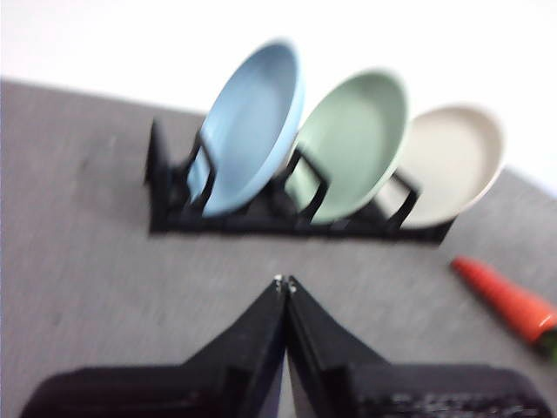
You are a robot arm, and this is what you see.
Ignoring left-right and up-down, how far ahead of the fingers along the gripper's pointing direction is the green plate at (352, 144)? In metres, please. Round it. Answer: approximately 0.38 m
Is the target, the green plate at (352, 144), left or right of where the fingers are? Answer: right
